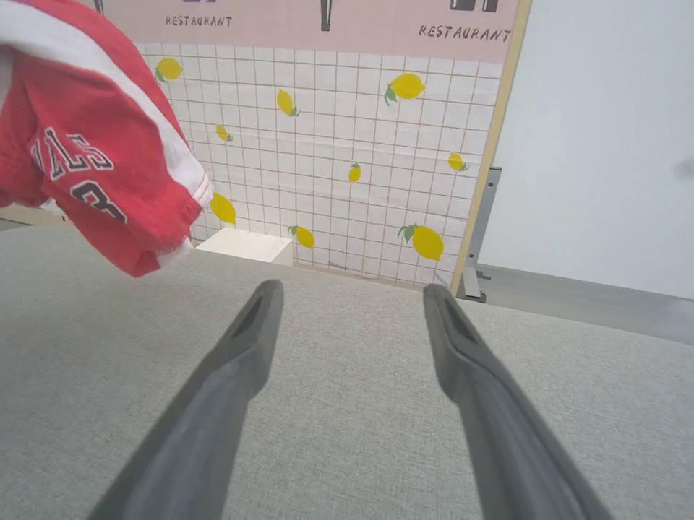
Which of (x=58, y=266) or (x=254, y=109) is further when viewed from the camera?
(x=254, y=109)

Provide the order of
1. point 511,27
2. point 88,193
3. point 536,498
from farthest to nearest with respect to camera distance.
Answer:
point 511,27, point 88,193, point 536,498

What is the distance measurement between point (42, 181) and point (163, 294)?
0.206 metres

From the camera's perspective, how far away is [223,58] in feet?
2.741

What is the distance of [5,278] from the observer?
0.399 meters

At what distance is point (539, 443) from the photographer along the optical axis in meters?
0.060

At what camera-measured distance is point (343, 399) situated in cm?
28.4

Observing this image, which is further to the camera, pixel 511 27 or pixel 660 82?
pixel 660 82

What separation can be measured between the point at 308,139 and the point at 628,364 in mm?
762

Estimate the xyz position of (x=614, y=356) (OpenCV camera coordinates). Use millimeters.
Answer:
(274, 99, 363)

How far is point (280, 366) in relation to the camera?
309mm

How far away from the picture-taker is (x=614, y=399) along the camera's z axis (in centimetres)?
30.6

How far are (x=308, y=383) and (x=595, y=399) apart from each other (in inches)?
9.68

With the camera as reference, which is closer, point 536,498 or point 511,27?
point 536,498

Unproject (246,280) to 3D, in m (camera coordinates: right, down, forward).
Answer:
(-0.121, 0.025, 0.433)

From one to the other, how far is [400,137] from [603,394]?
0.659 m

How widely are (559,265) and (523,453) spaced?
3.807 ft

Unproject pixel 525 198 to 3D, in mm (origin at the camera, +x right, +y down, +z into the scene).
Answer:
(496, -169, 990)

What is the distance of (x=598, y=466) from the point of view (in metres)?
0.248

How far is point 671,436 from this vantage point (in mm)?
276

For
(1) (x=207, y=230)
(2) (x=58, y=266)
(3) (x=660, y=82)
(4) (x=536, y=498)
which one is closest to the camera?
(4) (x=536, y=498)

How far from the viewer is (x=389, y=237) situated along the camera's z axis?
949mm

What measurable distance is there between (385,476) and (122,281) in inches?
13.92
